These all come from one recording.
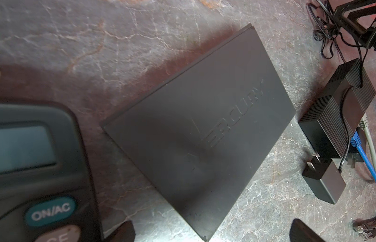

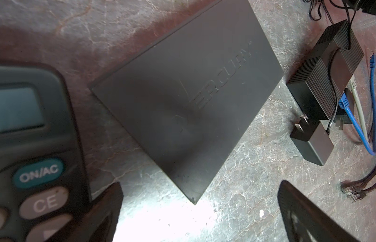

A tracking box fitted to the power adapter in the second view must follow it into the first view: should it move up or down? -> down
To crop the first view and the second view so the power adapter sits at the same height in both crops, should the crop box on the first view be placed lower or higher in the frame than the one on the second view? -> lower
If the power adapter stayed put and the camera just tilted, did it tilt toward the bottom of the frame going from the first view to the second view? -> yes
